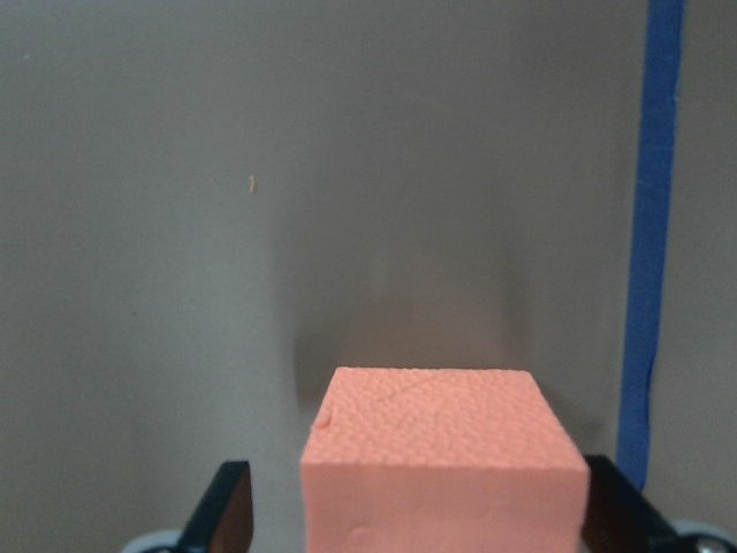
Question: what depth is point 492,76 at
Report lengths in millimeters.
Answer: 155 millimeters.

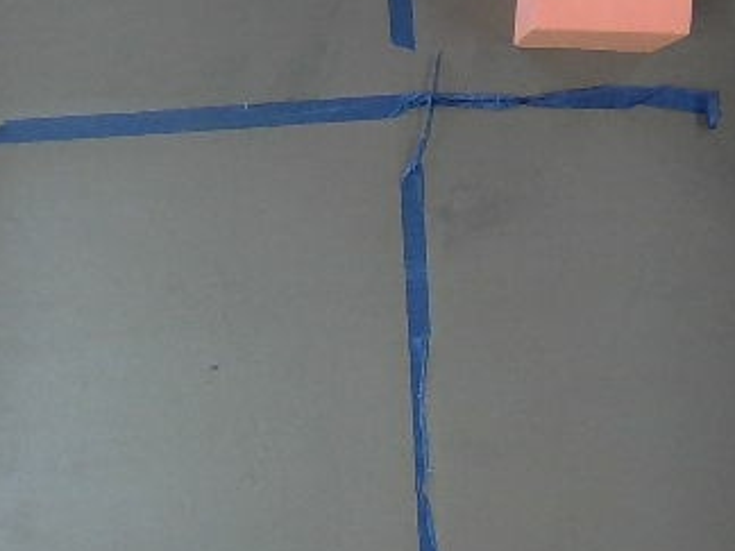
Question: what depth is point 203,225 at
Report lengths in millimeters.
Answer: 472 millimeters.

